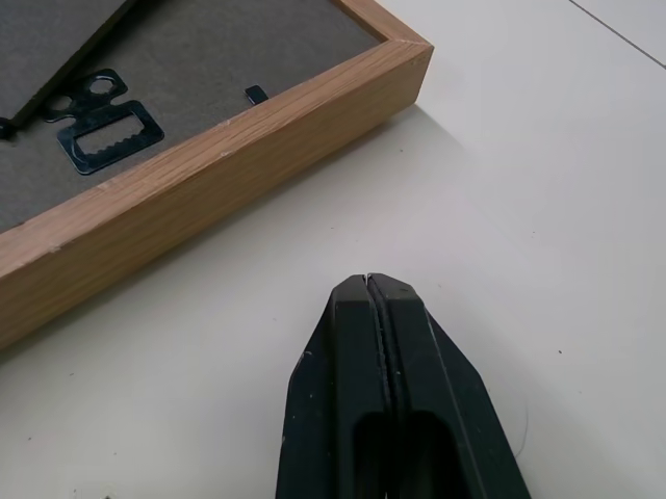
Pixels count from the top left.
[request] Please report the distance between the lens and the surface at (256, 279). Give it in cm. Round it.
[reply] 11 cm
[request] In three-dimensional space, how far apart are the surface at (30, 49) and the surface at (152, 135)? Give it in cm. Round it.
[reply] 5 cm
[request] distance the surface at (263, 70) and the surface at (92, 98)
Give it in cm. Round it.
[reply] 5 cm
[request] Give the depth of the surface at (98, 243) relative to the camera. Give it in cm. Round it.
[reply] 9 cm
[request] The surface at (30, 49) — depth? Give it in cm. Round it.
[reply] 12 cm
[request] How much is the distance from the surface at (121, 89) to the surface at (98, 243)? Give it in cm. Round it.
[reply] 5 cm
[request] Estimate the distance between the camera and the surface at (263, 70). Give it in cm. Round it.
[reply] 12 cm
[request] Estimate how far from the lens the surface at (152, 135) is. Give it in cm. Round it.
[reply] 11 cm
